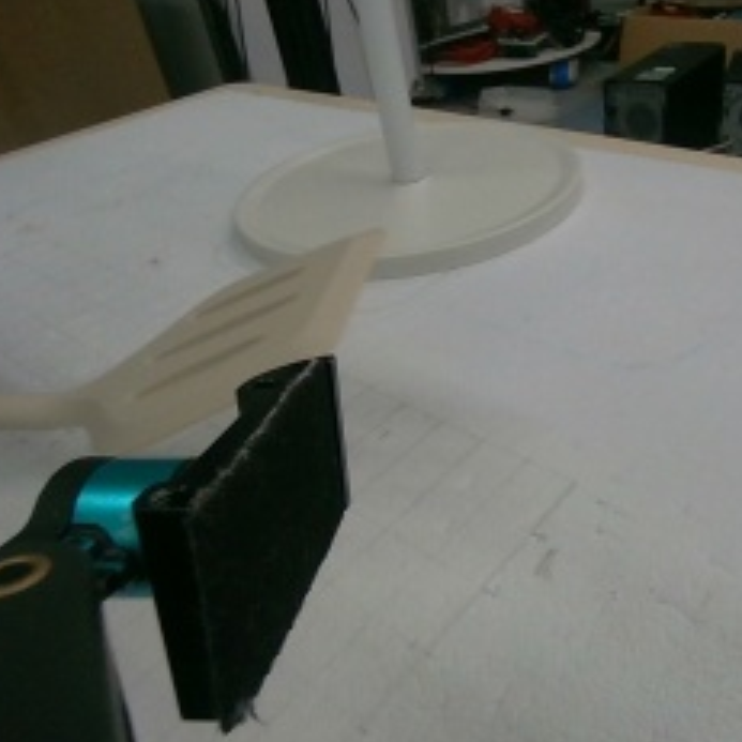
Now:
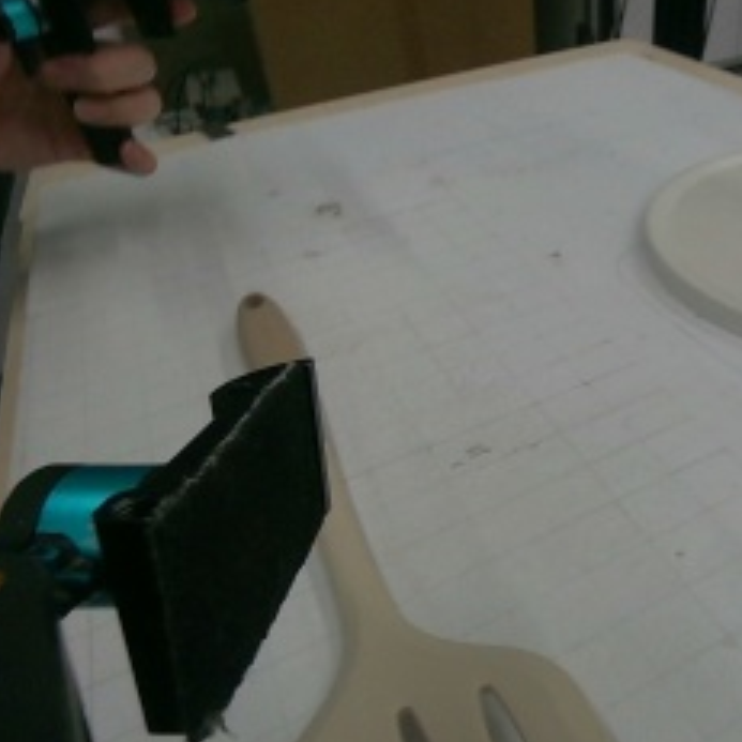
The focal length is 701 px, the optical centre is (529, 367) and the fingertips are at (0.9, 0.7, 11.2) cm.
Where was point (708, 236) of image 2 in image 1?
[291, 212]
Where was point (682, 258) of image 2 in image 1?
[270, 234]
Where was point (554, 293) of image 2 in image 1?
[152, 290]
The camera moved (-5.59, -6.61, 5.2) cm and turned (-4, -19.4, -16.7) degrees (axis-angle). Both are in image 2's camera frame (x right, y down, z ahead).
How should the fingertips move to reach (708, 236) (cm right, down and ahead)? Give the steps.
In image 1: (291, 212)
Lens distortion: small
Corrected for the turn = (291, 212) rotated by (4, 19.4, 16.7) degrees = (591, 141)
Shift in x = 591 - 708 = -117 px
Pixels from centre = 591 - 529 = 62 px
Depth = (focal length * move right - pixels from centre * move ahead) / shift = (701 * (-5.59) - 62 * 5.2) / (-117) = (-3918.59 - 322.4) / (-117) = -4240.99 / (-117) = 36.2 cm
Right of the camera = (x - centre x) * depth / focal length = (708 - 529) * 36.2 / 701 = 9.2 cm
Down from the camera = (y - centre y) * depth / focal length = (236 - 367) * 36.2 / 701 = -6.8 cm
Offset = (right, down, depth) - fingertips = (9.2, -6.8, 36.2) - (0.9, 0.7, 11.2) = (8.3, -7.5, 25.0) cm
Would closing now pinch that exact spot? no
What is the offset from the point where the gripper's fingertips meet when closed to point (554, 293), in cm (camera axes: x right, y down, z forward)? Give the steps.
In image 1: (152, 290)
Lens distortion: small
Corrected for the turn = (152, 290) rotated by (4, 19.4, 16.7) degrees = (454, 187)
Shift in y = 187 - 293 = -106 px
Pixels from centre = 187 - 367 = -180 px
Depth = (focal length * move down - pixels from centre * move ahead) / shift = (701 * (-6.61) - (-180) * 5.2) / (-106) = (-4633.61 - (-936)) / (-106) = -3697.61 / (-106) = 34.9 cm
Right of the camera = (x - centre x) * depth / focal length = (554 - 529) * 34.9 / 701 = 1.2 cm
Down from the camera = (y - centre y) * depth / focal length = (293 - 367) * 34.9 / 701 = -3.7 cm
Offset = (right, down, depth) - fingertips = (1.2, -3.7, 34.9) - (0.9, 0.7, 11.2) = (0.3, -4.4, 23.7) cm
Would closing now pinch that exact spot? no
